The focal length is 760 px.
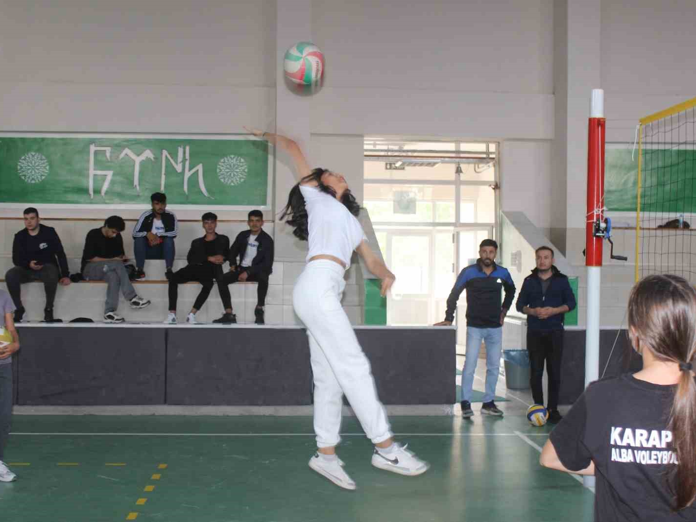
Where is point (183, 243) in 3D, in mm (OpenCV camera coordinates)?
(-2652, -289, 12274)

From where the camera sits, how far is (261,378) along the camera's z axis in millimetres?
7871

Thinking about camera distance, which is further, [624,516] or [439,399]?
[439,399]

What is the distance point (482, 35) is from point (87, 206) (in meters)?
7.31

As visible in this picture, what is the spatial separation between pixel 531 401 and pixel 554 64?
6.81m

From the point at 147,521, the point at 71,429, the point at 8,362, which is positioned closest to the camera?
the point at 147,521

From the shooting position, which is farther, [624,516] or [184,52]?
[184,52]

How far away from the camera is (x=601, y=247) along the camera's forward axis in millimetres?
5206

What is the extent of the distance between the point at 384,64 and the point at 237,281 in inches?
188

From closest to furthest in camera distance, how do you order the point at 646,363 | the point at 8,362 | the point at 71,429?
the point at 646,363 → the point at 8,362 → the point at 71,429

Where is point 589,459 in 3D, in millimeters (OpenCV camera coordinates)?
(635, 521, 1994)

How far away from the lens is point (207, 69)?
41.7ft

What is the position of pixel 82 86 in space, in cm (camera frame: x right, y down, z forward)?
(-436, -286, 1244)

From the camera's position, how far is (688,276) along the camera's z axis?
40.2 feet

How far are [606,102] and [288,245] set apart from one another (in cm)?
602

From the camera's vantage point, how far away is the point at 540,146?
1325 cm

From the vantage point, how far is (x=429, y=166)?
48.5 feet

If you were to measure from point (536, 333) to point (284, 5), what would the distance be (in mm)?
7292

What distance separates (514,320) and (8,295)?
26.2 ft

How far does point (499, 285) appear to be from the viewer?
798 cm

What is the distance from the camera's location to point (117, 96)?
40.9ft

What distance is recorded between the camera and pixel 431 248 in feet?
49.8

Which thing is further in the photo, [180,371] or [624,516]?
[180,371]
